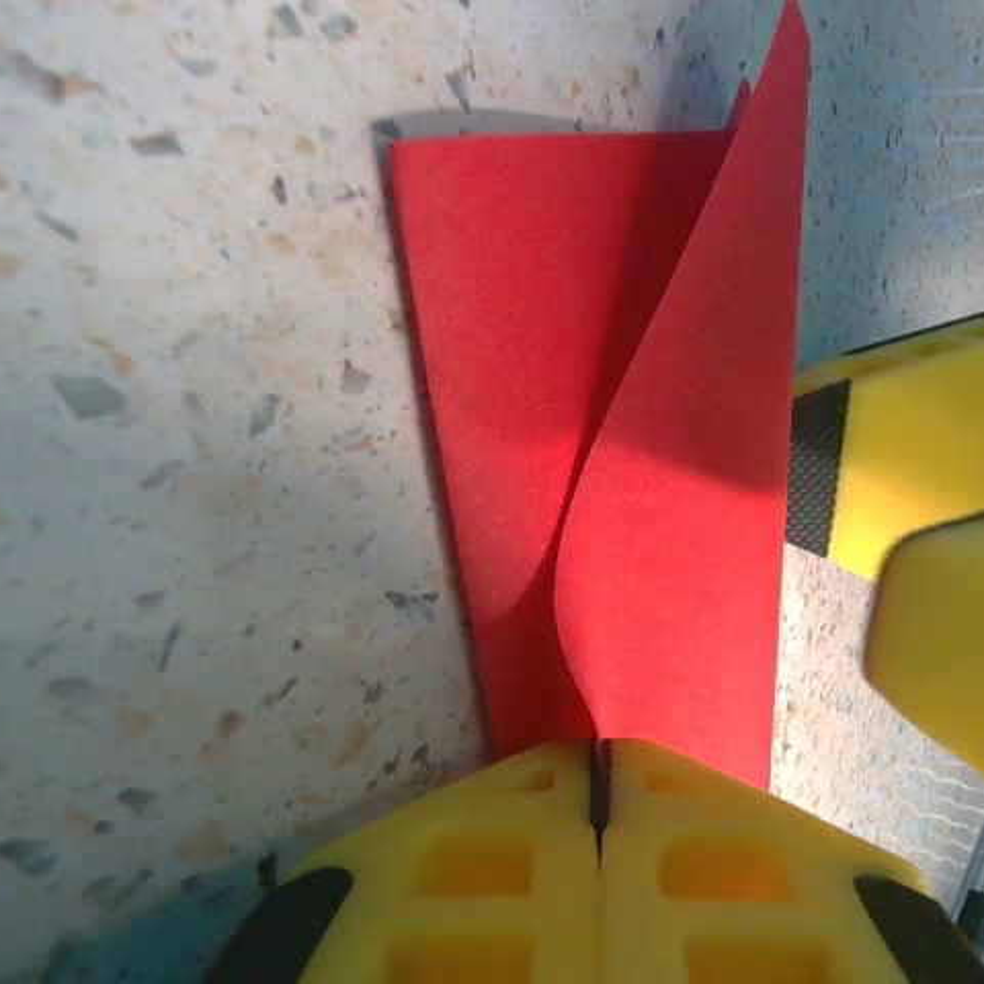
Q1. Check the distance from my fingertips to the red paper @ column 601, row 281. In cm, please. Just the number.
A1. 5.8

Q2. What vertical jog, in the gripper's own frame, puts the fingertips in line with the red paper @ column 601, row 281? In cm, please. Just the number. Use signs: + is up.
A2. 5.3

